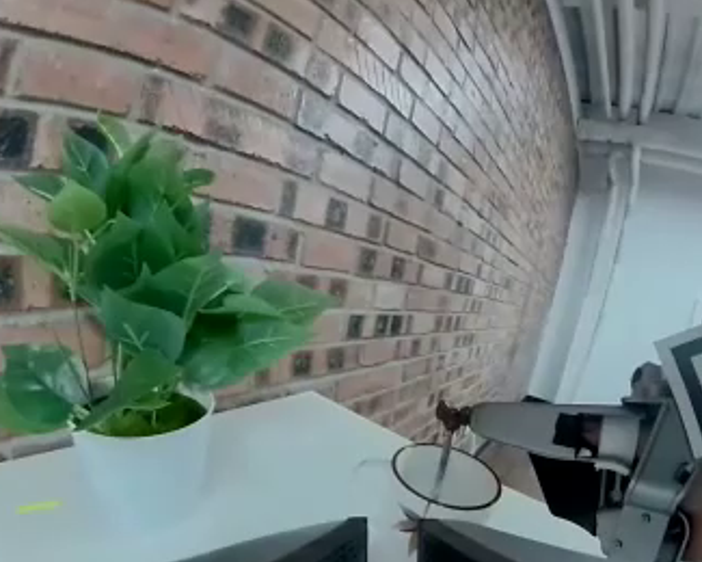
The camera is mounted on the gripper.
(1) The spot at column 409, row 81 and the spot at column 627, row 379: which one is nearer to the camera?
Solution: The spot at column 409, row 81.
(2) If I'm looking through this camera, how far away is the spot at column 338, row 96 in centimeters?
Solution: 47.7 centimetres.
(3) Find the distance between the spot at column 145, row 534 and the camera. Give it in centimeters.
Solution: 18.2 centimetres.
(4) How far apart are the spot at column 627, row 379 and the spot at column 338, row 96 in real space, point to point in centimeters?
Solution: 323.1 centimetres.
(5) Does the spot at column 262, row 398 or the spot at column 191, row 333 sit farther from the camera?
Solution: The spot at column 262, row 398.
(6) How far off is the spot at column 124, row 493 from whoever took this picture in centimeters?
Solution: 17.3 centimetres.
